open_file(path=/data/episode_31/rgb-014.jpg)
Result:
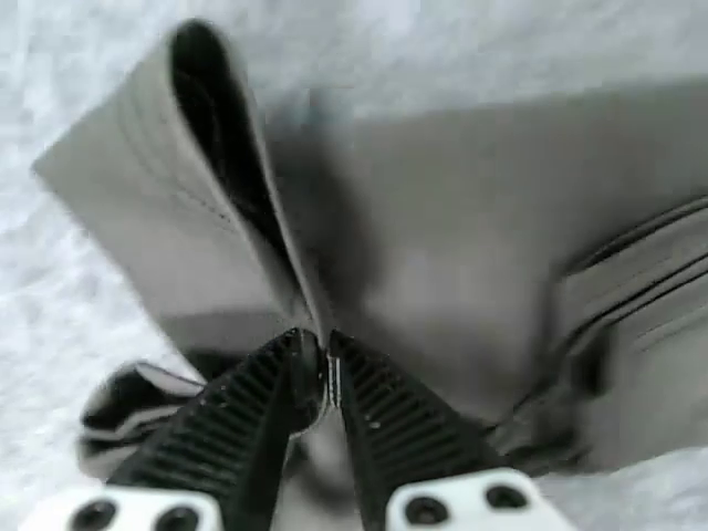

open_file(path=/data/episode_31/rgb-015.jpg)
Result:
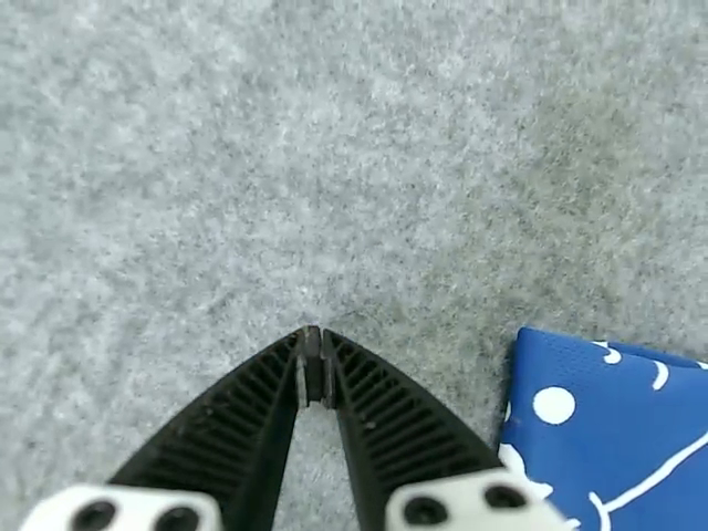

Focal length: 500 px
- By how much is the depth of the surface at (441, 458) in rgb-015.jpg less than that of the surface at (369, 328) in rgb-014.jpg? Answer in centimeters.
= 7.7
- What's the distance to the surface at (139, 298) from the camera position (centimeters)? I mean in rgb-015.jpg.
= 13.3
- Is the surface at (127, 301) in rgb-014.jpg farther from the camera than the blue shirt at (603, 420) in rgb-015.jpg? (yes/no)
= yes
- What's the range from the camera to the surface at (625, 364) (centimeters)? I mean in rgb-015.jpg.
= 13.4
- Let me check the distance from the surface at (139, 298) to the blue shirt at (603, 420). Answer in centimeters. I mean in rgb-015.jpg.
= 12.7
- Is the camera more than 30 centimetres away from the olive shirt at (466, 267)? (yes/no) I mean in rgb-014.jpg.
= no
